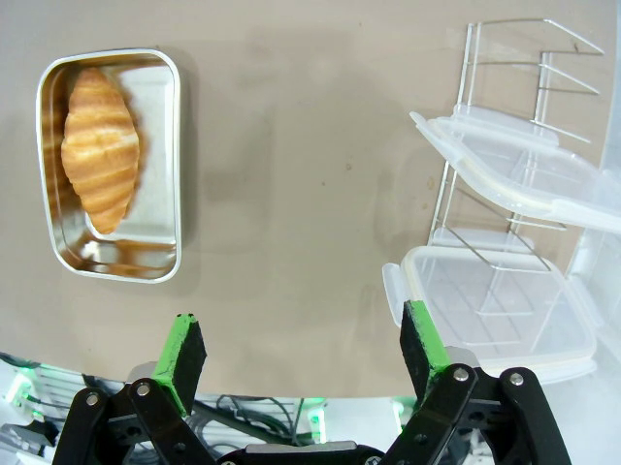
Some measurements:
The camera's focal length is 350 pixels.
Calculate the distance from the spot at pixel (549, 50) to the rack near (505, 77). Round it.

7 cm.

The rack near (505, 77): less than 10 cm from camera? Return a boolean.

False

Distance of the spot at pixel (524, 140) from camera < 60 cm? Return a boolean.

True

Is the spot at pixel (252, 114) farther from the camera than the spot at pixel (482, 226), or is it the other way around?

The spot at pixel (482, 226).

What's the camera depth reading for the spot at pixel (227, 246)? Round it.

32 cm.

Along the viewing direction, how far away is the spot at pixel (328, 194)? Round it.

31 cm.

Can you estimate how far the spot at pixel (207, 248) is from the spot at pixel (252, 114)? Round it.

13 cm.

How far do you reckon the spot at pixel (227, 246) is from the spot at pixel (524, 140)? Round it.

30 cm.

